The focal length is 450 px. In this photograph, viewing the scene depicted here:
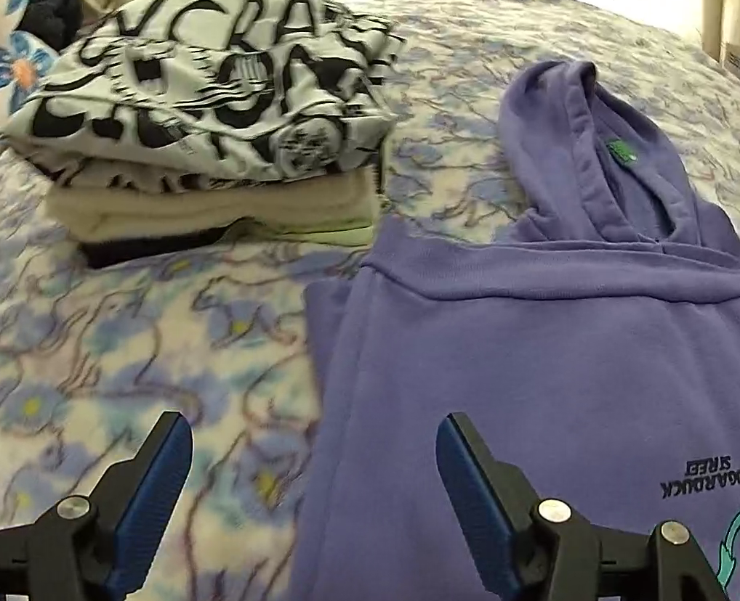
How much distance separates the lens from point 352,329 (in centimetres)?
23.8

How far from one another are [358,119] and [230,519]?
9.94 inches

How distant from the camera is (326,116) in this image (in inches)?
10.90

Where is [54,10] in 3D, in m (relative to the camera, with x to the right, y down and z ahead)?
(-0.701, -0.695, 0.686)

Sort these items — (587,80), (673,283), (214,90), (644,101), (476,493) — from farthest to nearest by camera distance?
(644,101)
(587,80)
(214,90)
(673,283)
(476,493)

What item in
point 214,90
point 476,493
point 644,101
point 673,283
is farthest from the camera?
point 644,101

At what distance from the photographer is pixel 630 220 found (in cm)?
33.5

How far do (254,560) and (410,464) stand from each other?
8.5cm

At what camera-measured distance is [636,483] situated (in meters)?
0.183

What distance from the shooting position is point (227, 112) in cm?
31.4

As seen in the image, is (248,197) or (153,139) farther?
(248,197)

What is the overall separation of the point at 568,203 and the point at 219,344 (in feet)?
0.923

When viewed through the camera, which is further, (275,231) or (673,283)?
(275,231)

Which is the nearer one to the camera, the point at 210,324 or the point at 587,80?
the point at 210,324

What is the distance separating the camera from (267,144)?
0.294 m

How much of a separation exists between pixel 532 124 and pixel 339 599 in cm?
41.7

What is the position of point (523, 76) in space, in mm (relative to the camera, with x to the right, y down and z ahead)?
(181, -250, 442)

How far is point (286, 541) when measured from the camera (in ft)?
0.604

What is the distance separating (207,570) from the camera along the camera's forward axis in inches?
6.75

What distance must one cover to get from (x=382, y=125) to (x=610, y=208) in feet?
0.615

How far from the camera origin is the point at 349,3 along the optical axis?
895 millimetres

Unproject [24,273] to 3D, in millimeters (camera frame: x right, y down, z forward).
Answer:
(-319, -27, 328)

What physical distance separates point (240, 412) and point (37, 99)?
0.271m
